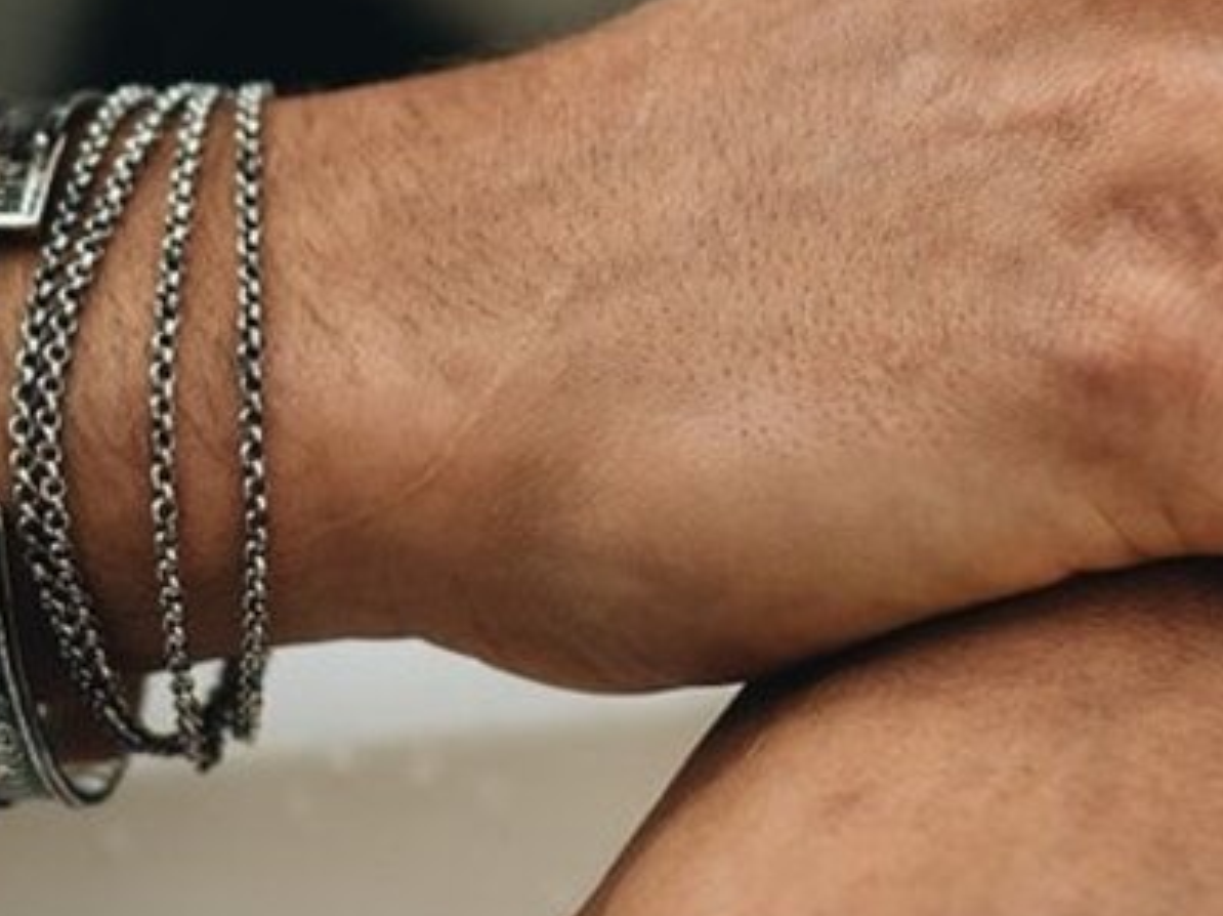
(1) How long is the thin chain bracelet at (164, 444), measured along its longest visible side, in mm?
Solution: Roughly 63 mm.
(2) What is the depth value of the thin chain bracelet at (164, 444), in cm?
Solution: Roughly 48.0 cm.
